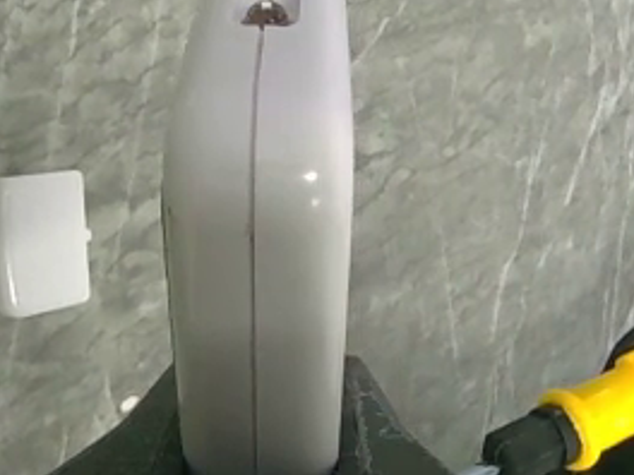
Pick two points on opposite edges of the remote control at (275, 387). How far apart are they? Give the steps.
True size ≈ 1.6 cm
Opposite edges: (177, 384), (342, 390)
Size in the image = √((342 - 177)² + (390 - 384)²) = 165 px
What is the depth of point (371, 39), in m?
0.439
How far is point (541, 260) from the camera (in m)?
0.566
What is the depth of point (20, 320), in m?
0.331
